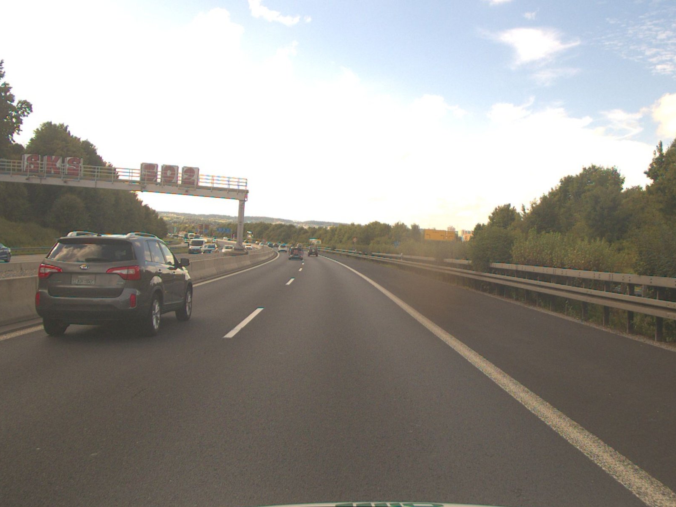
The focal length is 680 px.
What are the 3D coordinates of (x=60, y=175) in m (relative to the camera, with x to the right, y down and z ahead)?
(-25.37, -6.74, 62.93)

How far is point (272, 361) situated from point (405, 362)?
1834 millimetres

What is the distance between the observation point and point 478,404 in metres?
6.96

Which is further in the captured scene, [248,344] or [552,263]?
[552,263]

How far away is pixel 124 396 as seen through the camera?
23.6 ft

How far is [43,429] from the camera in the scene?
19.3 ft

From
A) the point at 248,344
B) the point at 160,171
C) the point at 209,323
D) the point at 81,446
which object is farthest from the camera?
the point at 160,171

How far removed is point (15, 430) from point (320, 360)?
452 centimetres

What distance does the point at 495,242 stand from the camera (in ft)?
90.2

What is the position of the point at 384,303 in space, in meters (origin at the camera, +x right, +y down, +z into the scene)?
(1.34, 1.37, 19.55)

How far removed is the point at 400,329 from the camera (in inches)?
531

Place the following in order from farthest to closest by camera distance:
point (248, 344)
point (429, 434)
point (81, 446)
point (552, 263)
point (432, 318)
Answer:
1. point (552, 263)
2. point (432, 318)
3. point (248, 344)
4. point (429, 434)
5. point (81, 446)

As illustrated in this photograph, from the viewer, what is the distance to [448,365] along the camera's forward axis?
926cm

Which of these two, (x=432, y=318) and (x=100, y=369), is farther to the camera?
(x=432, y=318)

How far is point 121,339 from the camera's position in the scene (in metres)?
10.1

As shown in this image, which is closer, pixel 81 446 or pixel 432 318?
pixel 81 446

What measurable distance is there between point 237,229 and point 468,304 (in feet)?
151

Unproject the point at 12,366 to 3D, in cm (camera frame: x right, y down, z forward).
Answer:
(-422, 140, 895)

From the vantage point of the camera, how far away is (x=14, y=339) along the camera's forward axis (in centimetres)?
965

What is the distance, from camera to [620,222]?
2622 inches

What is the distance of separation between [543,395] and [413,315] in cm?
872

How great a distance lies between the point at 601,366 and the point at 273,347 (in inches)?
195

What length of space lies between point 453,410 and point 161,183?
196ft
